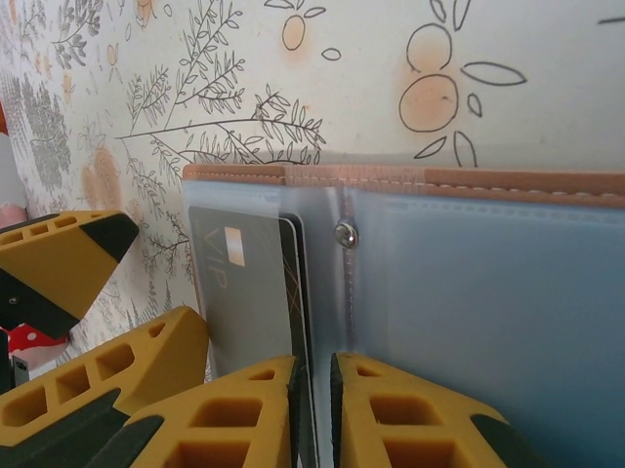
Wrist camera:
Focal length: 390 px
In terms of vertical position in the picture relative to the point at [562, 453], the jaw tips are further up.
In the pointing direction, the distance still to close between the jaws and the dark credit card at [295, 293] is 0.5 in.
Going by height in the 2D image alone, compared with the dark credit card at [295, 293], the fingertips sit lower.
